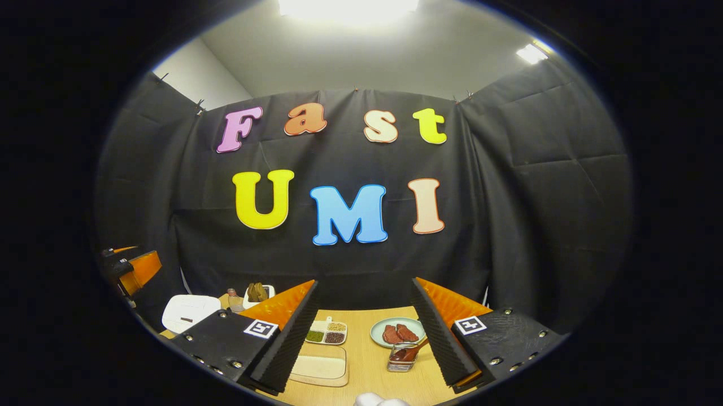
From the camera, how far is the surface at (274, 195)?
Approximately 785 millimeters.
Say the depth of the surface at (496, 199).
Maybe 753 millimeters.
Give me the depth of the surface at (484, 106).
I'd estimate 785 millimeters.
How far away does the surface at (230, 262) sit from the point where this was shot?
About 727 millimeters.
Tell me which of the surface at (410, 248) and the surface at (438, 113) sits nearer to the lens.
The surface at (410, 248) is nearer.
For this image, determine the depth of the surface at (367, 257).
That's 813 millimeters.
